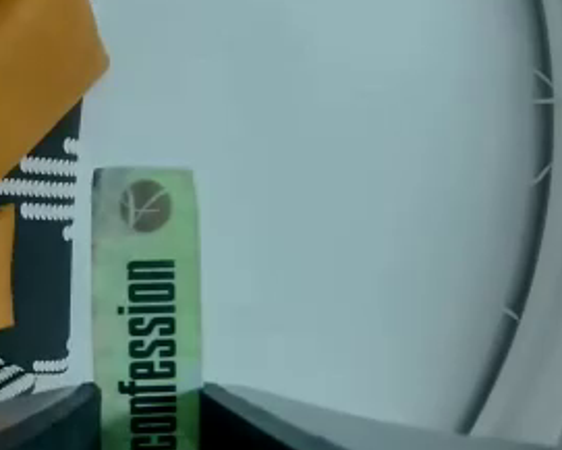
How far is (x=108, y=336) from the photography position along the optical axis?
0.284 feet

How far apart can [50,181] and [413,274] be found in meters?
1.39

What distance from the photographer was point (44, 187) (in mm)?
701

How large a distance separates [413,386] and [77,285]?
1.58 meters

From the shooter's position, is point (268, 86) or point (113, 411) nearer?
point (113, 411)

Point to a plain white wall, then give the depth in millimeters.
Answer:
(361,119), 1151 millimeters

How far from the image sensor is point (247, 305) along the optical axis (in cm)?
108.5

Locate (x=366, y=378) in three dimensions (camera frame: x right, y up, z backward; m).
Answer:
(0.401, -0.653, -1.362)

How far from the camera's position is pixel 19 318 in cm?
68.9

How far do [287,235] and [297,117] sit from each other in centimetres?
39.4

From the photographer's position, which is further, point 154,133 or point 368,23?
point 368,23

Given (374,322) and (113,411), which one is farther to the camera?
(374,322)

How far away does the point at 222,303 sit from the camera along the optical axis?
1.05 metres

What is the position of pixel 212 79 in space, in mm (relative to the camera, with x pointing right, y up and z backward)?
(-189, 457, -924)

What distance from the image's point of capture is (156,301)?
94mm

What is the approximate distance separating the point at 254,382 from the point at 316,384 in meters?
0.28

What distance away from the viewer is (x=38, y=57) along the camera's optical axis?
0.48m

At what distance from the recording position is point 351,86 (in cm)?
111.8
